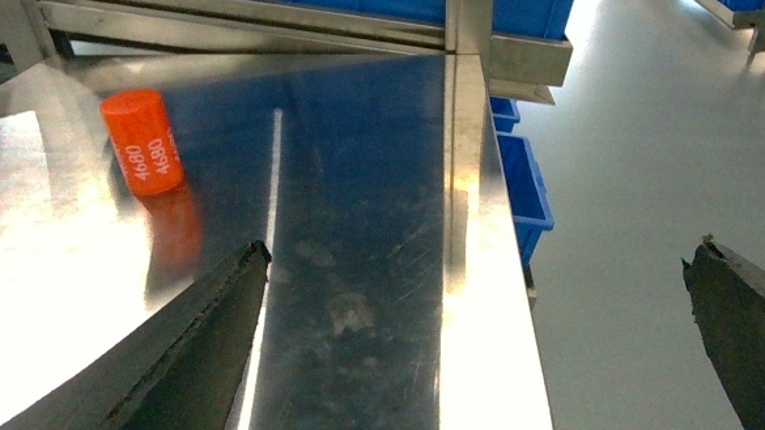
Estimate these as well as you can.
[request] Is the gripper to the left of the capacitor in the image?
A: No
B: Yes
[reply] A
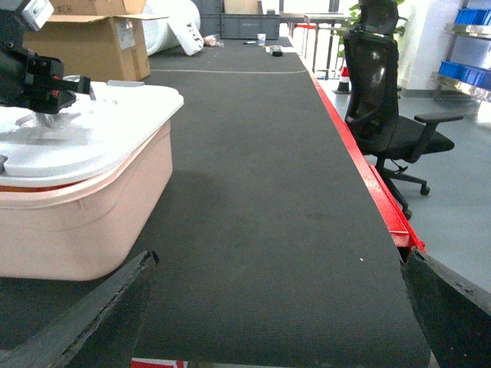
[request] Is the gripper to the left of the box located at (77,222) in the image?
A: Yes
B: No
[reply] B
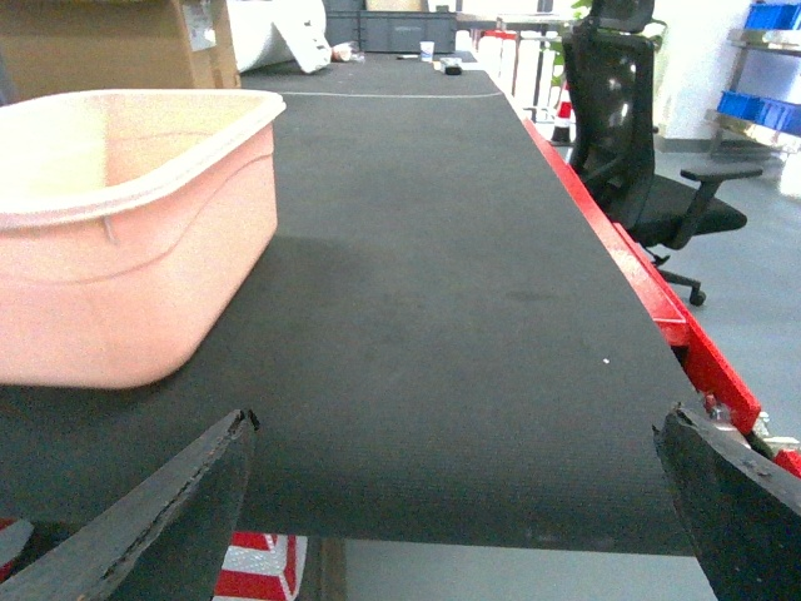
[request] Is the gripper to the left of the box located at (125,238) in the image?
A: Yes
B: No
[reply] B
